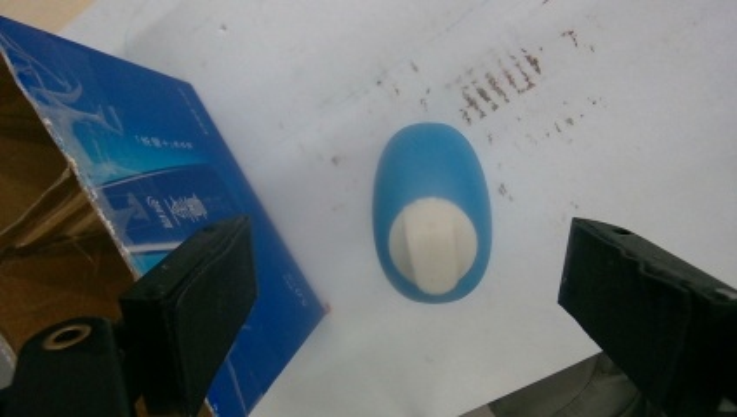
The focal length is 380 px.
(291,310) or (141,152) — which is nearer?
(141,152)

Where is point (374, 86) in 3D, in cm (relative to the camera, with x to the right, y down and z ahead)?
(0.5, -10.5, 32.2)

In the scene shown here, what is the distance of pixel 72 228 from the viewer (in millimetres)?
257

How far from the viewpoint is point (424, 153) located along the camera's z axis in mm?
165

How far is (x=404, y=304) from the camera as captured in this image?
33.9cm

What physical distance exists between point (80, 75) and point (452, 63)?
25.8 centimetres

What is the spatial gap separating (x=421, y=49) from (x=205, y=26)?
0.195 metres

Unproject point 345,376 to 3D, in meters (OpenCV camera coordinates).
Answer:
(-0.023, 0.158, 0.356)

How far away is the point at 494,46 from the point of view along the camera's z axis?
30.4 cm

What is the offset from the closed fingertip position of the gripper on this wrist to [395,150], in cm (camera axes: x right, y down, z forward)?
(0.3, -3.4, 5.9)

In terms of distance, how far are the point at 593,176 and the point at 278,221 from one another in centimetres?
27.1

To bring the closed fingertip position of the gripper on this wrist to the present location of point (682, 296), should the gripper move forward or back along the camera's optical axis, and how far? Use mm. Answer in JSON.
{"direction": "back", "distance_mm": 51}

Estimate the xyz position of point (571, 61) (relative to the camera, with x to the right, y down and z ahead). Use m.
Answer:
(0.160, -0.117, 0.298)

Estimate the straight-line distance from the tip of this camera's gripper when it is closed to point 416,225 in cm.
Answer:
2.3

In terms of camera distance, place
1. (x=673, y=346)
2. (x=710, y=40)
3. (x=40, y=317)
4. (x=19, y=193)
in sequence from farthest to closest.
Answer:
(x=710, y=40) → (x=19, y=193) → (x=40, y=317) → (x=673, y=346)

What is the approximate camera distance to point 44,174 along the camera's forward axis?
0.278m

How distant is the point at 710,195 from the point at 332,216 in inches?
12.01

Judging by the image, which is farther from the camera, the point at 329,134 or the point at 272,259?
the point at 329,134

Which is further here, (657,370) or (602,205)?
(602,205)

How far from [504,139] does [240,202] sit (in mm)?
225

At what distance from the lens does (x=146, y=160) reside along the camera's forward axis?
23.2cm

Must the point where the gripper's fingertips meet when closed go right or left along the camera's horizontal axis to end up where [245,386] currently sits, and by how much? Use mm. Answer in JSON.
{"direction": "left", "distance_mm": 79}

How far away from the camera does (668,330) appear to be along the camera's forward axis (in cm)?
6.5

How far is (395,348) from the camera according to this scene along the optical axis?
0.345m

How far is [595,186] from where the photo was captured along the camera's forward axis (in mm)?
305

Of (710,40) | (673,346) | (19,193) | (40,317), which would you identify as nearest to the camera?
(673,346)

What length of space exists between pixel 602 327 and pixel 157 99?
306 mm
